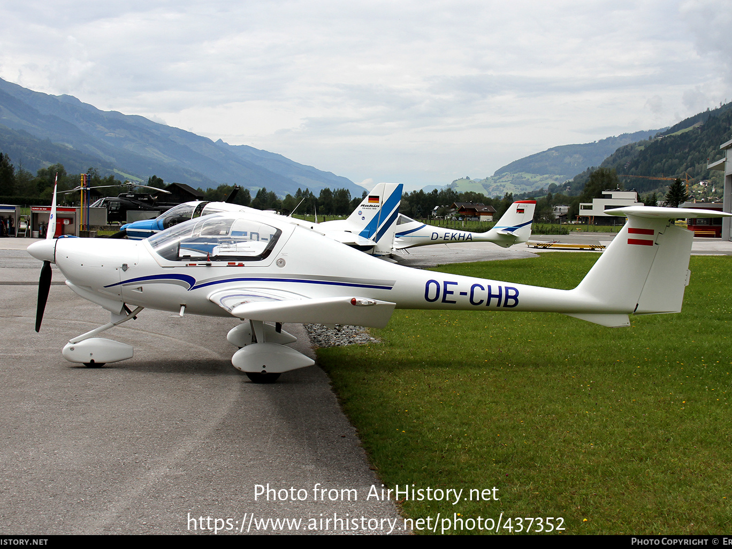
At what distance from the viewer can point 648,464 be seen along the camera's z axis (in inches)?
196

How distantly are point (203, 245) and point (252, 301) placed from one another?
4.40ft

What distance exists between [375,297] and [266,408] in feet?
8.18

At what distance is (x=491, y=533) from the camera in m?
3.90

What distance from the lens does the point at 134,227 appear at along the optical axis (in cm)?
1888

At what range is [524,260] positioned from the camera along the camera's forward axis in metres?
29.9

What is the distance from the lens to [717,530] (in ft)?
12.7

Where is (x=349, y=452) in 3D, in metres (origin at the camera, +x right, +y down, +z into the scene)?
(-0.16, 1.75, 5.30)

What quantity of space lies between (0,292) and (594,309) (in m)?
14.7

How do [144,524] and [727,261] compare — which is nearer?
[144,524]

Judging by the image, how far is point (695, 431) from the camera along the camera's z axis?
5773 millimetres

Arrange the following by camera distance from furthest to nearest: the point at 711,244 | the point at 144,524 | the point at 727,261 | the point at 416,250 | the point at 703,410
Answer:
the point at 711,244 → the point at 416,250 → the point at 727,261 → the point at 703,410 → the point at 144,524

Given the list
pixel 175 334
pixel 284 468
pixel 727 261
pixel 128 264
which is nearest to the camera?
pixel 284 468

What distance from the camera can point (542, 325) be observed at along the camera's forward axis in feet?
39.2

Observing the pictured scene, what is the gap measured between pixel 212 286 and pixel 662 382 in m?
6.65

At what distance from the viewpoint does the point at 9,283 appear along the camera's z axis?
1612 cm

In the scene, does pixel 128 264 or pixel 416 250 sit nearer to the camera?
pixel 128 264

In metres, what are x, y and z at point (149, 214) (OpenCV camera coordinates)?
(-13.80, -3.81, 34.82)

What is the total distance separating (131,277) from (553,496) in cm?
663

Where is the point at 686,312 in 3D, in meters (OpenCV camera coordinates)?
(7.93, 0.95, 13.26)

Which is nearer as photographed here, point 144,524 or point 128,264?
point 144,524

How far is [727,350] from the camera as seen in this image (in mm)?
9394

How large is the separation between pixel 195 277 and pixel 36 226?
36.9 meters
